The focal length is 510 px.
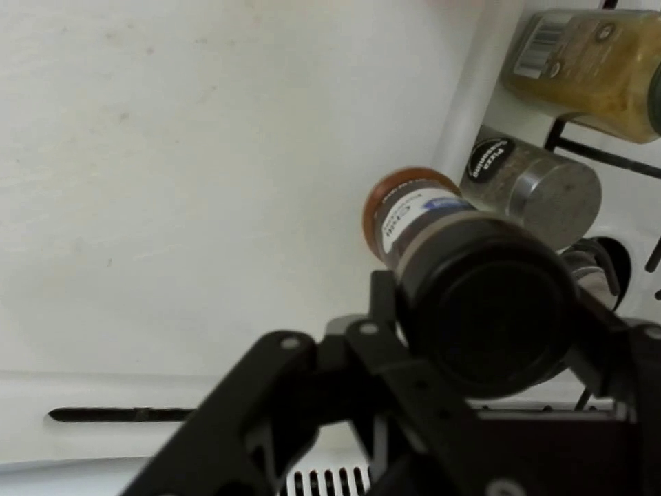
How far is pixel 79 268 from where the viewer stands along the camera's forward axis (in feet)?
0.765

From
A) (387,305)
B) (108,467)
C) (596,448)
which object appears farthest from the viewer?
(108,467)

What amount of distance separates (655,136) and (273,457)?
8.71 inches

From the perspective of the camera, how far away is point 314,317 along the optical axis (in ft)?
0.909

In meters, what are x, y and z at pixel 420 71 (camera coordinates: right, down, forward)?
(0.042, -0.083, 0.235)

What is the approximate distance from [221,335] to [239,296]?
0.94 inches

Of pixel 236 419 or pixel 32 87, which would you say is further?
pixel 32 87

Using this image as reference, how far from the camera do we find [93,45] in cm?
19.9

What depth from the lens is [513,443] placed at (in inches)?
3.31

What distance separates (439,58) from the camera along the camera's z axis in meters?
0.235

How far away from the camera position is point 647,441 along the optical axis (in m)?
0.074

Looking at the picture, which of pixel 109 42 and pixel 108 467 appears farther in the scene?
pixel 108 467

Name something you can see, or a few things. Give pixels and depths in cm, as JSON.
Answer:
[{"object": "black lid", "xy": [493, 344], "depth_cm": 13.4}, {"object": "pizza seasoning jar", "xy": [525, 182], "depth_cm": 22.7}]

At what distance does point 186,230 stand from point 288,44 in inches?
3.70

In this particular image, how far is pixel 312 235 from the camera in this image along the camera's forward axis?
0.838 feet

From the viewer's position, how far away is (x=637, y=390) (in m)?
0.089

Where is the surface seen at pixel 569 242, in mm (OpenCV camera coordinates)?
(117, -3, 238)
